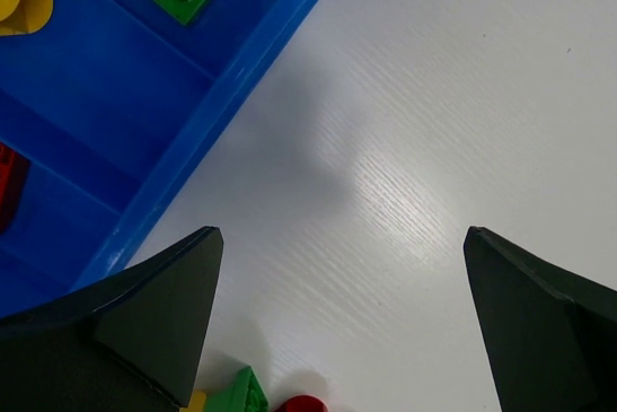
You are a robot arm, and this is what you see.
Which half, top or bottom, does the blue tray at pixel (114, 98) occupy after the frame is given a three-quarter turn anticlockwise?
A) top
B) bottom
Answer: A
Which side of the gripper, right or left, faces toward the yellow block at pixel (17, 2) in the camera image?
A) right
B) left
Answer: B
